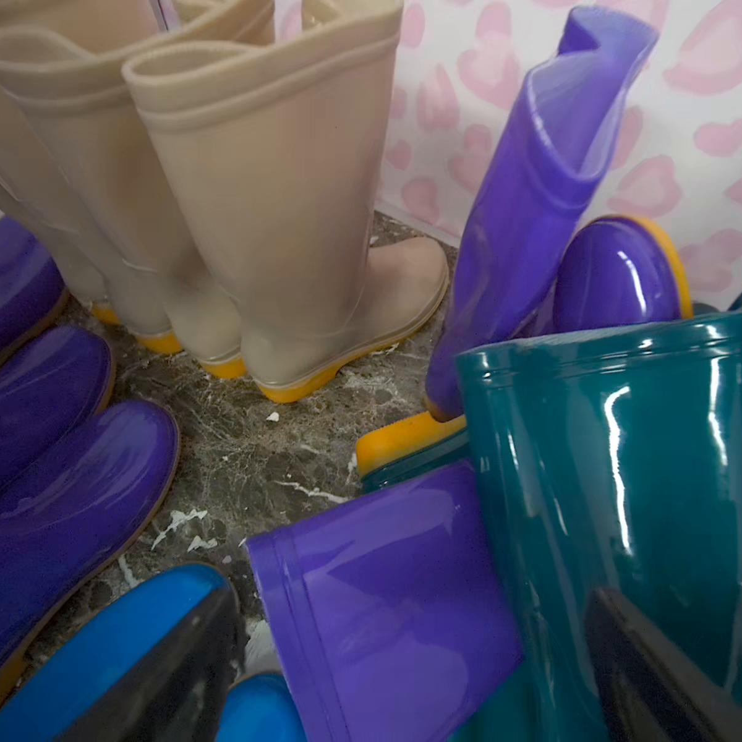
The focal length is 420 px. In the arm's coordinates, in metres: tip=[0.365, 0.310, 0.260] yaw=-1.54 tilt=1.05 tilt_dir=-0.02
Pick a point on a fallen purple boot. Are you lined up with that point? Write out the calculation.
Fallen purple boot: at (386, 604)
Going straight down, the gripper lands at: (390, 640)
Offset right in the picture ≈ -0.003 m
Offset up in the picture ≈ 0.013 m
Picture right, in the arm's axes = (cos(yaw), sin(yaw)) = (cos(-1.54), sin(-1.54)) = (0.031, -1.000)
Picture up, in the arm's axes = (-sin(yaw), cos(yaw)) = (1.000, 0.031)
Move = offset right × picture right + offset up × picture up = -0.003 × (0.031, -1.000) + 0.013 × (1.000, 0.031) = (0.013, 0.003) m
Target = tip + move = (0.365, 0.310) + (0.013, 0.003) = (0.378, 0.313) m
Length of the move = √(0.013² + 0.003²) = 0.013 m
Lined up (within 0.02 m)? 0.013 < 0.02, so yes
